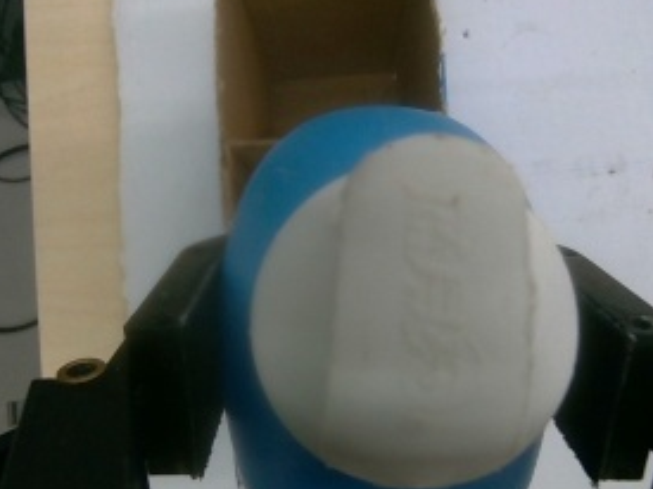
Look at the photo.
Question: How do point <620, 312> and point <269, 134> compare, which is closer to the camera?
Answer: Should be point <620, 312>.

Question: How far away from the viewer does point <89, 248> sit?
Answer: 0.412 metres.

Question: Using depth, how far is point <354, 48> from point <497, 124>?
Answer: Close to 0.122 metres.

